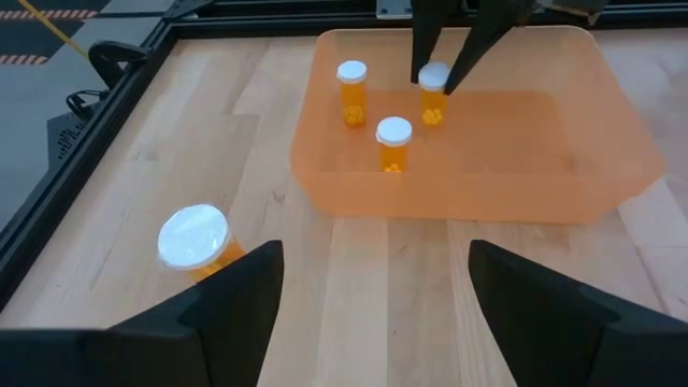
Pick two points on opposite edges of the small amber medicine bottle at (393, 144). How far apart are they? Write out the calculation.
Physical size ≈ 2.1 cm
Edges: (380, 144), (407, 144)
Size in pixels = 407 − 380 = 27 px
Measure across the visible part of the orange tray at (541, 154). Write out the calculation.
Physical size ≈ 24.9 cm
Edges: (298, 125), (643, 125)
Size in pixels = 643 − 298 = 345 px
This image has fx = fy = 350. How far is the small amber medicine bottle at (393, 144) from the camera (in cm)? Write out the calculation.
Distance = focal length × physical size / size in pixels = 350 × 2.1 / 27 = 27.2 cm
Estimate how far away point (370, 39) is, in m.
0.339
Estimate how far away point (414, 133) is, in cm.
34.6
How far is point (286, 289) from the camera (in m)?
0.263
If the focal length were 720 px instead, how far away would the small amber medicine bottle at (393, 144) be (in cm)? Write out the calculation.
Distance = focal length × physical size / size in pixels = 720 × 2.1 / 27 = 56.0 cm
